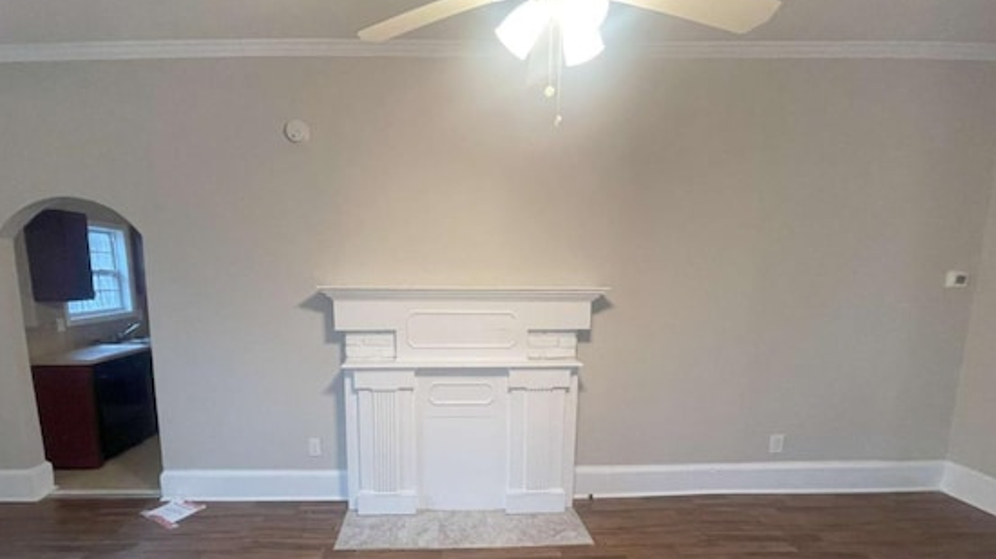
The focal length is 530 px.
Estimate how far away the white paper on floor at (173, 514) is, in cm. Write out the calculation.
Opposite edges: (141, 513), (205, 506)
Physical span ≈ 38.9 cm
Span in the image = √((205 - 141)² + (513 - 506)²) = 64 px
Depth = focal length × physical span / span in the image = 530 × 38.9 / 64 = 322.1 cm
